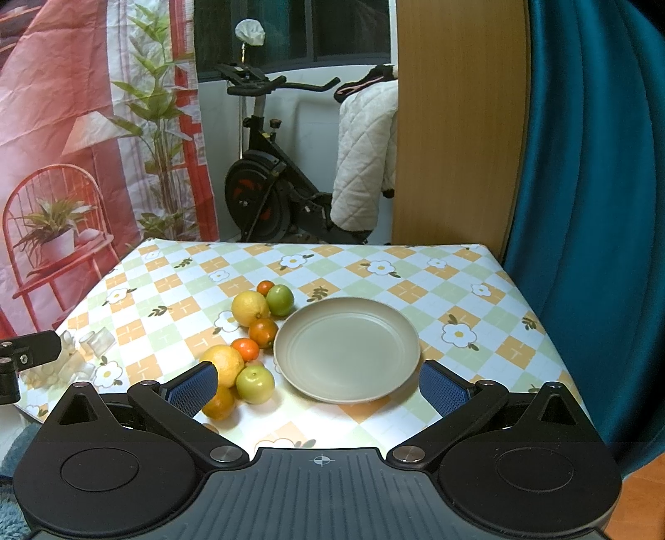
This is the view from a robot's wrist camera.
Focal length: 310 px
Input: Passing an item from the spot of the exercise bike near x=266, y=187 to the spot of the wooden panel near x=457, y=125, which image direction does it move: right or left? Answer in JSON.
Output: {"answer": "right"}
Input: If the wooden panel near x=457, y=125 tows the exercise bike near x=266, y=187 behind it, which way is the pair heading in the image, left or right? Answer in JSON.
Output: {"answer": "right"}
